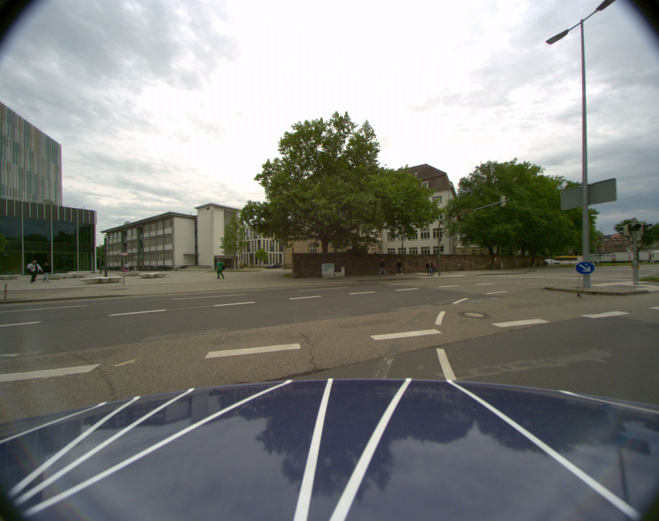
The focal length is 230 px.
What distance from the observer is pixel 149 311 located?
27.8ft

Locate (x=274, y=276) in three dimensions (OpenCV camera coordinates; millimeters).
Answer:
(-5910, 1397, 24433)

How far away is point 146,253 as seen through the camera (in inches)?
2058

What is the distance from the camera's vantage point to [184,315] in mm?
7631

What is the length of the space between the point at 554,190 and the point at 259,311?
52017mm

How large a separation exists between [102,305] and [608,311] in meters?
18.4

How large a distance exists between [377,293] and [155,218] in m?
54.5

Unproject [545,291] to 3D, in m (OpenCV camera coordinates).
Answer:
(9.50, 1.27, 10.24)

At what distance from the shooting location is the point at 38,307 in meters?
9.97

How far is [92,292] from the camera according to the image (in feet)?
45.2

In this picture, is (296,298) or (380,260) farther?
(380,260)

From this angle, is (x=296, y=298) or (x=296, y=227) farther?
(x=296, y=227)

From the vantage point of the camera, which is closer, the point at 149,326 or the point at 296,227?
the point at 149,326

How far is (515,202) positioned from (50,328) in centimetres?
4216

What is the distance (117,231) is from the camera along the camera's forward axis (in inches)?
2473

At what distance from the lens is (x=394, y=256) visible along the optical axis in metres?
26.3

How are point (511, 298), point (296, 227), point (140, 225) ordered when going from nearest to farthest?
point (511, 298) → point (296, 227) → point (140, 225)

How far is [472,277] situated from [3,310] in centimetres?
2739

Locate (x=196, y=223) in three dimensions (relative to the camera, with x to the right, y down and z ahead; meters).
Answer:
(-29.84, -8.81, 51.61)

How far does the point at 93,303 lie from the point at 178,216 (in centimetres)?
4113

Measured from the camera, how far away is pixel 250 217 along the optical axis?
21586 millimetres

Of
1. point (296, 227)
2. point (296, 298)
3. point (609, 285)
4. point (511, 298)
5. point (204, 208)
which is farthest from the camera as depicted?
point (204, 208)

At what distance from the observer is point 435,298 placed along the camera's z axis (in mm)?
9207
